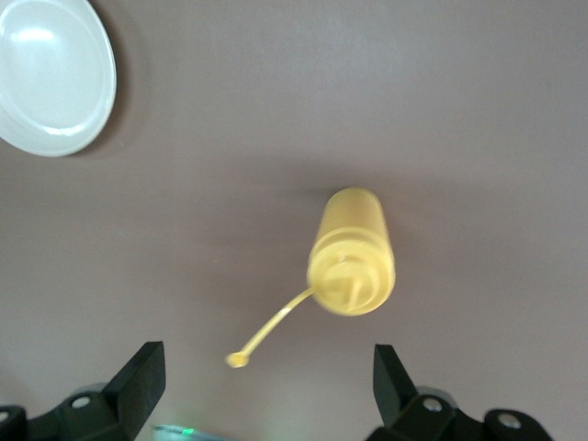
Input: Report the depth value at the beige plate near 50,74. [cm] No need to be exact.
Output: Maybe 41 cm.
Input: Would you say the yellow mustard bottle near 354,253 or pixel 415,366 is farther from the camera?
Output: Pixel 415,366 sits farther back.
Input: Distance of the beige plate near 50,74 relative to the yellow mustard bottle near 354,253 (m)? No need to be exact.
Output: approx 0.41 m
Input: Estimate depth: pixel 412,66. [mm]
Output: Looks like 352 mm.
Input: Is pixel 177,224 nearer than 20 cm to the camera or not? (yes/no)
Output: no
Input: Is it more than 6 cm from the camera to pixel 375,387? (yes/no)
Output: yes
